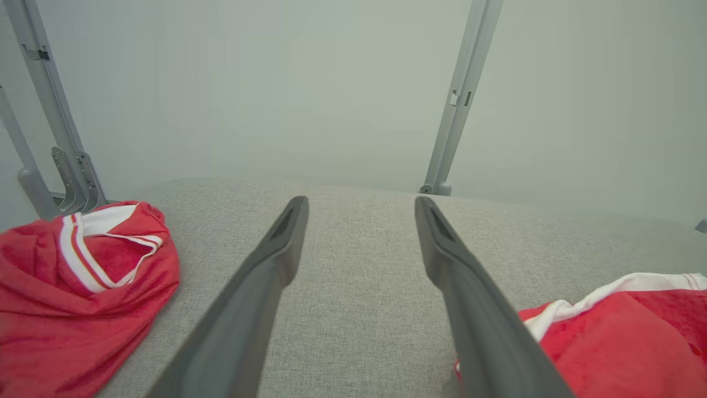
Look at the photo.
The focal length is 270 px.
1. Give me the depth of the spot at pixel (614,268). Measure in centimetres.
about 33.4 cm
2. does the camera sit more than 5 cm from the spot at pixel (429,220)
yes
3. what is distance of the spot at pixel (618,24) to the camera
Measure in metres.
about 0.578 m
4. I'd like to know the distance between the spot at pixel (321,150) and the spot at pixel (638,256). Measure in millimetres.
about 634 mm
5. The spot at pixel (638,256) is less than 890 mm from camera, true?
yes
